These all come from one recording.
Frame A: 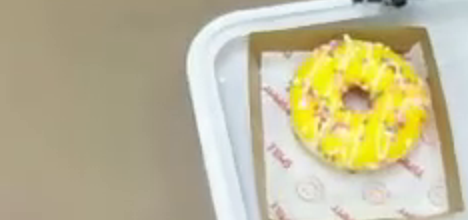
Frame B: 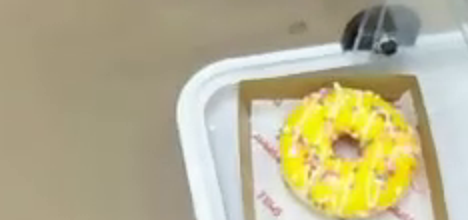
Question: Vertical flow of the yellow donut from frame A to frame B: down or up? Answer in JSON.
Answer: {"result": "down"}

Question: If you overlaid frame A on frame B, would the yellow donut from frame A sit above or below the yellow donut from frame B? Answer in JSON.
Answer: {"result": "above"}

